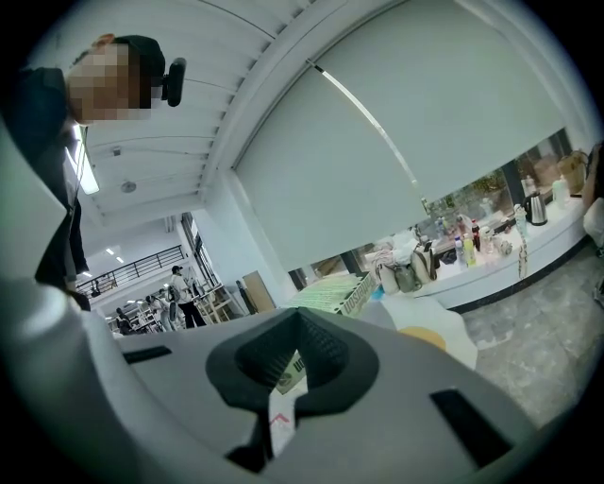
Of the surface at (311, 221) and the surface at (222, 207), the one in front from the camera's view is the surface at (311, 221).
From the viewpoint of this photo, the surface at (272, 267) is 190 centimetres away.
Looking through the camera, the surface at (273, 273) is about 188 centimetres away.
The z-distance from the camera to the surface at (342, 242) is 134 centimetres.
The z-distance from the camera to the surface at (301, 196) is 146 centimetres.
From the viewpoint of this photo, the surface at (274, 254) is 198 centimetres away.
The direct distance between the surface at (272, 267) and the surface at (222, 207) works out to 133 centimetres.
